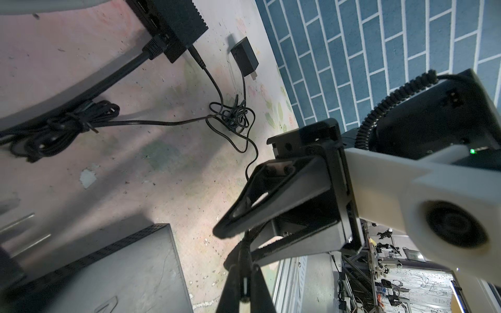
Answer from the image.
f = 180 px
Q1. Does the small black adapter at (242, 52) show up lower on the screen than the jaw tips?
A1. No.

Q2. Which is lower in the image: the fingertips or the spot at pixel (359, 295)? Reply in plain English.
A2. In the image, the spot at pixel (359, 295) appears lower than the fingertips.

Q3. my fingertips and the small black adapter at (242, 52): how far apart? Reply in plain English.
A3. 32.8 cm.

